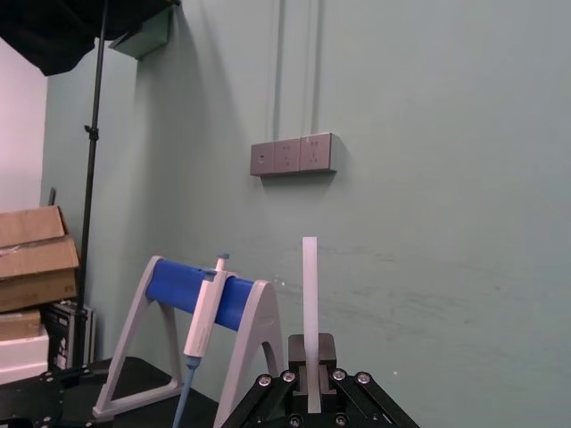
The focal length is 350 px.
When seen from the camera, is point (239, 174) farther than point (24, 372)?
No

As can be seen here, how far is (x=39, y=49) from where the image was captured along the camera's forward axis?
3.420 feet

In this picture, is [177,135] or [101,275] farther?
[101,275]

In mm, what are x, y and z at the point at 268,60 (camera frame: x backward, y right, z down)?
(-1002, -57, -457)

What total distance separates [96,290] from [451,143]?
1.625 m

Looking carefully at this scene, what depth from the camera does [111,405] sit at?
60.0cm

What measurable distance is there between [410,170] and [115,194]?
4.352 feet

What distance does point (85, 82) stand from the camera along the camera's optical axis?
6.208ft

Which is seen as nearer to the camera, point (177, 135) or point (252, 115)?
point (252, 115)

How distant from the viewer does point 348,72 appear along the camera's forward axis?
83.4cm

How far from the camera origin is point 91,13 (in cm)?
107.1

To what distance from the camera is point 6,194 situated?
7.044 ft

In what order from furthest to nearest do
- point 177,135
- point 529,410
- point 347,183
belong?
point 177,135 → point 347,183 → point 529,410

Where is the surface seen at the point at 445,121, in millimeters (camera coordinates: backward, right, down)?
(-689, 309, -193)

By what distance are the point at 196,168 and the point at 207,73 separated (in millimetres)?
322

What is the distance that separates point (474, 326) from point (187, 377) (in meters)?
0.501

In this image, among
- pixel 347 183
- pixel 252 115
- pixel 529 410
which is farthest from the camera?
pixel 252 115

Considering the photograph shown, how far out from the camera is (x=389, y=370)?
28.70 inches

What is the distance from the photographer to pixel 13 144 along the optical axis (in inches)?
84.78

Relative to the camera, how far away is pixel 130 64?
1.544m

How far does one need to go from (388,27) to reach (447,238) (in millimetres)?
483

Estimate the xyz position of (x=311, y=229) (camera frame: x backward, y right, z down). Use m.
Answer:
(-0.875, 0.057, 0.025)

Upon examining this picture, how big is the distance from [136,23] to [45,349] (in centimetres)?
138.4
